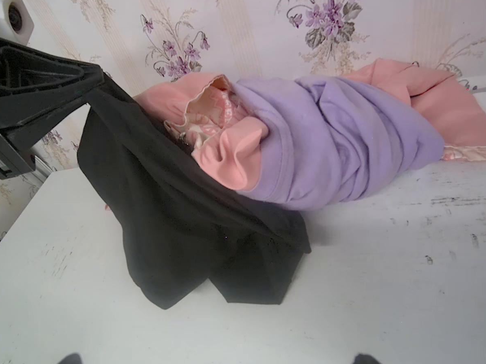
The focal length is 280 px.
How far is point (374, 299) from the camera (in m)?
0.247
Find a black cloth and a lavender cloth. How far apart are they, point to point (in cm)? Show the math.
Black cloth: at (200, 233), depth: about 26.5 cm
Lavender cloth: at (347, 138), depth: about 26.0 cm
Offset across the image: about 16.2 cm
Depth offset = 26.5 - 26.0 = 0.5 cm
Total distance = sqrt(offset across the image^2 + depth offset^2) = sqrt(16.2^2 + 0.5^2) = 16.2 cm
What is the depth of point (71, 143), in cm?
68.8
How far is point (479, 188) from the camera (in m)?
0.263
